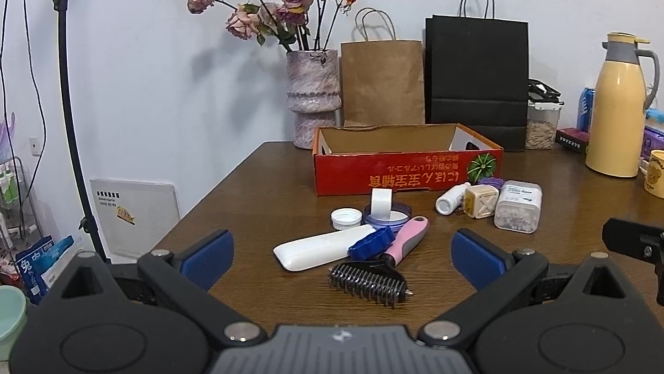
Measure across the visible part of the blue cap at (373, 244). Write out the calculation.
Actual size ~ 5.7 cm
Edge pixels: (351, 259), (394, 232)
Apparent size = sqrt((394 - 351)**2 + (259 - 232)**2) = 51 px
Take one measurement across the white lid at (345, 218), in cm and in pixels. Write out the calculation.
Actual size ~ 4.4 cm
Edge pixels: (331, 221), (362, 215)
Apparent size = sqrt((362 - 331)**2 + (221 - 215)**2) = 32 px
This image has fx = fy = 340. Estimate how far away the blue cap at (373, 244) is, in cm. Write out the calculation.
Distance from the camera = focal length * actual size / apparent size = 340 * 5.7 / 51 = 38.0 cm
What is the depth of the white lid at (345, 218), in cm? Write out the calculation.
Distance from the camera = focal length * actual size / apparent size = 340 * 4.4 / 32 = 46.8 cm
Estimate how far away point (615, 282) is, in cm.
6.7
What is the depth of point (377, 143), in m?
0.783
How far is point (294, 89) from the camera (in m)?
0.806
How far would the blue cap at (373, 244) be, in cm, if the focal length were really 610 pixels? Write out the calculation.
Distance from the camera = focal length * actual size / apparent size = 610 * 5.7 / 51 = 68.2 cm
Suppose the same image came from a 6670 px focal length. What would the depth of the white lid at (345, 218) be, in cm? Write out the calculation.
Distance from the camera = focal length * actual size / apparent size = 6670 * 4.4 / 32 = 917.1 cm
